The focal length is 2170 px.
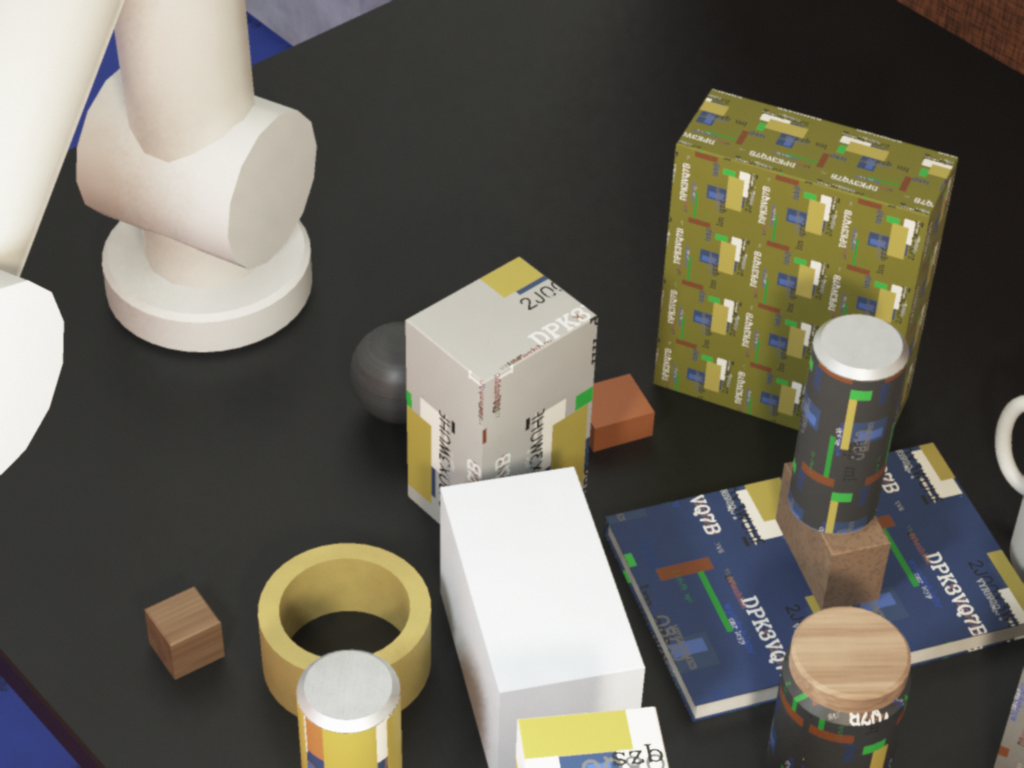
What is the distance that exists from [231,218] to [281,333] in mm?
126

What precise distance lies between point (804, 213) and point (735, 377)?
0.153m

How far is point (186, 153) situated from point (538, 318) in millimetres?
272

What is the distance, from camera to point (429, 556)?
53.18 inches

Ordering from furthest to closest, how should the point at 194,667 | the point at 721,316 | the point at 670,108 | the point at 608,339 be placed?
the point at 670,108
the point at 608,339
the point at 721,316
the point at 194,667

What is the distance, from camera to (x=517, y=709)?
3.843ft

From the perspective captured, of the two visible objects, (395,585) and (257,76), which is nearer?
(395,585)

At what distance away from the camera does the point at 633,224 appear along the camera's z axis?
1586 mm

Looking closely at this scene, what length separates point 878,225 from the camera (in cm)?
129.9

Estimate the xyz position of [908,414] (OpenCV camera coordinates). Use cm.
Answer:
(26.5, 2.0, 145.1)

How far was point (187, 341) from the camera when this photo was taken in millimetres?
1467

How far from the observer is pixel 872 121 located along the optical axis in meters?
1.681

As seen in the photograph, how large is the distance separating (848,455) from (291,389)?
408mm

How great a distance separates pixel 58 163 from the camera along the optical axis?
112.2 cm

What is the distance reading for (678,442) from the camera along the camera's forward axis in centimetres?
142.7

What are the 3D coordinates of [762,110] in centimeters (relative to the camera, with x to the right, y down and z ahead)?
(15.6, -17.0, 134.9)

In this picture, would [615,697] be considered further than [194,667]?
No
